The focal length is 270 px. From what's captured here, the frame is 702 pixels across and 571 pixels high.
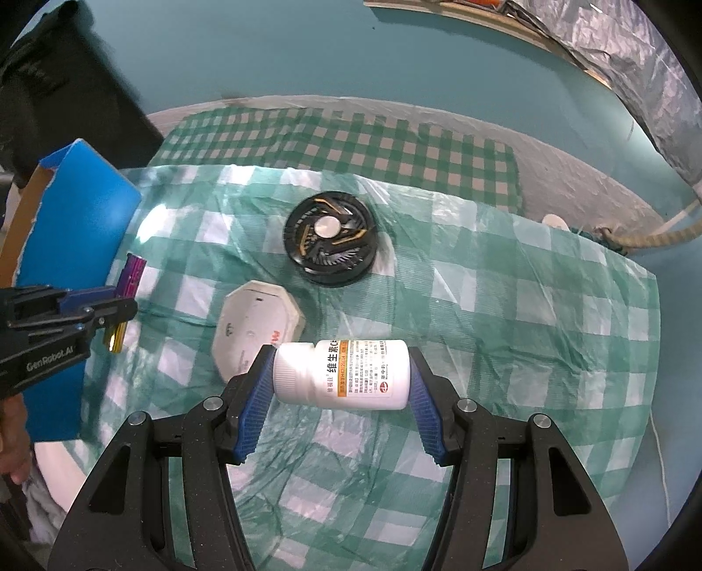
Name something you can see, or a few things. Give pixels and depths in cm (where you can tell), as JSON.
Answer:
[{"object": "black round fan", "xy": [328, 239], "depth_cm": 15.6}, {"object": "white pill bottle", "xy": [347, 374], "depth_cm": 10.3}, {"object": "rope", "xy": [658, 240]}, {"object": "white octagonal box", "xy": [256, 327], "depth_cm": 15.4}, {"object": "lighter", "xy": [127, 286], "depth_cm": 15.7}, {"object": "green checked plastic cloth", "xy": [526, 307], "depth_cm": 15.4}]

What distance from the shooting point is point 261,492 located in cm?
14.0

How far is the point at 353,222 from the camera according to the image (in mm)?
158

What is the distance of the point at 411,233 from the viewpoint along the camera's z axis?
0.18 m

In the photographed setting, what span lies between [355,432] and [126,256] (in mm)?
264

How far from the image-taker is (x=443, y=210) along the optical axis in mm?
182

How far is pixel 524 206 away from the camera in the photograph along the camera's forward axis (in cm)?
73.2

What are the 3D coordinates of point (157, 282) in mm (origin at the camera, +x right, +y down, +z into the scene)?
(-158, -1, 196)

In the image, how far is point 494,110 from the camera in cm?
48.4

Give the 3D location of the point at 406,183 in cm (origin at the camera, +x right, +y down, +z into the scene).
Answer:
(15.3, -23.1, 58.0)

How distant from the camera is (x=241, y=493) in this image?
141 mm

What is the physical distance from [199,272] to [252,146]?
2.083 ft

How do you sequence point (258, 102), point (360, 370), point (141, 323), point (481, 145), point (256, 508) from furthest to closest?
point (258, 102), point (481, 145), point (141, 323), point (256, 508), point (360, 370)

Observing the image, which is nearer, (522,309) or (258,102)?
(522,309)

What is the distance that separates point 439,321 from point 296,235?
10.3 centimetres

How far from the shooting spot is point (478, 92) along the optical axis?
0.45m

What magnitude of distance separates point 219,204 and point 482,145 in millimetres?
655
